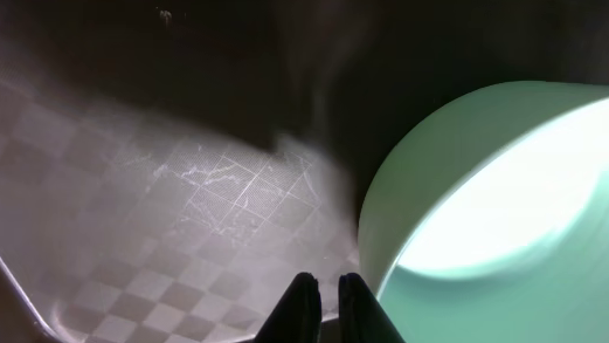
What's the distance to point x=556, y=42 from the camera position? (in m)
0.12m.
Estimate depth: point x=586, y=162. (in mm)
139mm.
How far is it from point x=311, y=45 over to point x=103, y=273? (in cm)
10cm.
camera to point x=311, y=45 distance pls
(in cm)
11cm.
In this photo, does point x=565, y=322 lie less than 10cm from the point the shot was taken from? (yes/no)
No.
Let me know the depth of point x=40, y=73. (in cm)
10cm.
